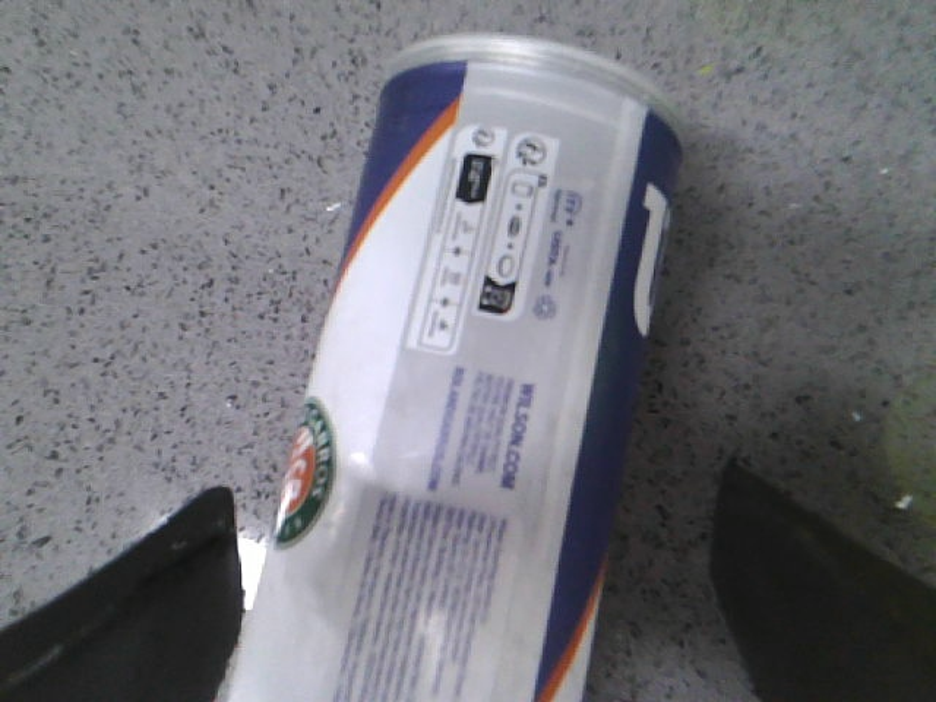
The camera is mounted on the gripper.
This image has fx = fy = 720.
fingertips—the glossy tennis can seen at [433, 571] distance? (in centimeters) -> Approximately 2.2 cm.
